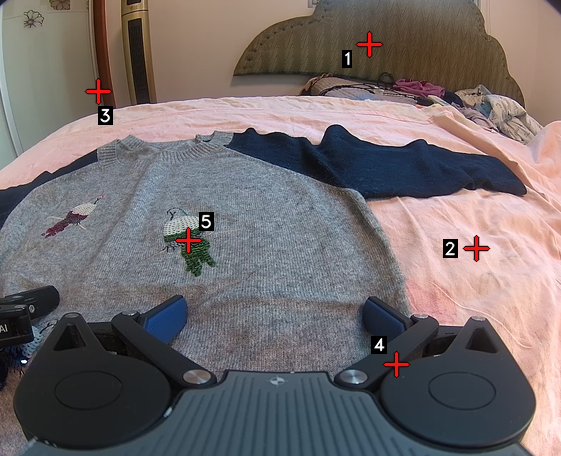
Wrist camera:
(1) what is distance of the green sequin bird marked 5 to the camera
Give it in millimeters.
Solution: 185 mm.
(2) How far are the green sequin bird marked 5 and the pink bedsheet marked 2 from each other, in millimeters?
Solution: 230 mm.
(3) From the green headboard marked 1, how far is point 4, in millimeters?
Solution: 1462 mm.
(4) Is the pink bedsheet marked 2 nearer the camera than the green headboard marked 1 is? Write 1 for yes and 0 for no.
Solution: 1
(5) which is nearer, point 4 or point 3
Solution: Point 4.
